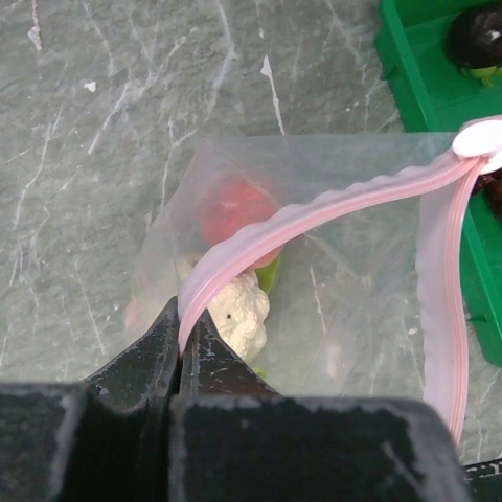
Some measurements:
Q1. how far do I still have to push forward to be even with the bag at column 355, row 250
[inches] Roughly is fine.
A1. Approx. 8 inches.

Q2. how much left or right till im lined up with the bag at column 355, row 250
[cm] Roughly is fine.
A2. Should be 15 centimetres to the right.

